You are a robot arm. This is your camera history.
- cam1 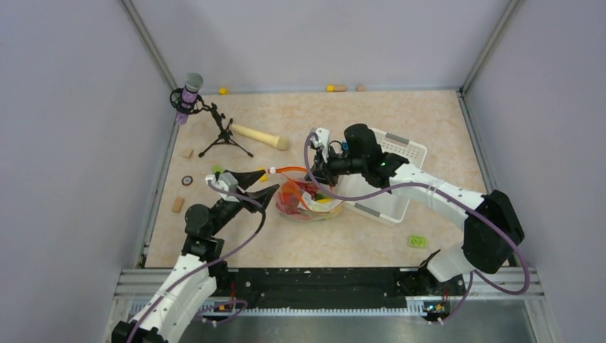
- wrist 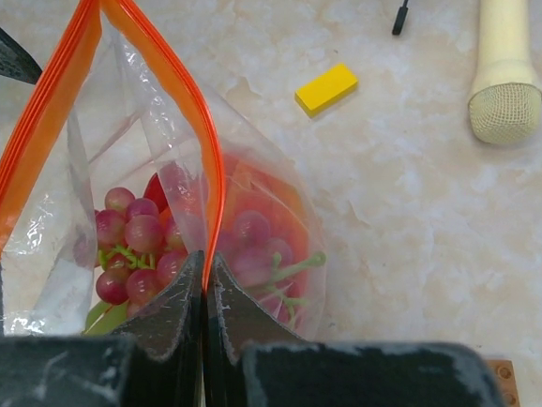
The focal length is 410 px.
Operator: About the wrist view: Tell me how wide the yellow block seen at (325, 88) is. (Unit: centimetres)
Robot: 2.8cm.
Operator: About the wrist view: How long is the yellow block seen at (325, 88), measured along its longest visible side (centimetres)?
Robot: 5.5cm.
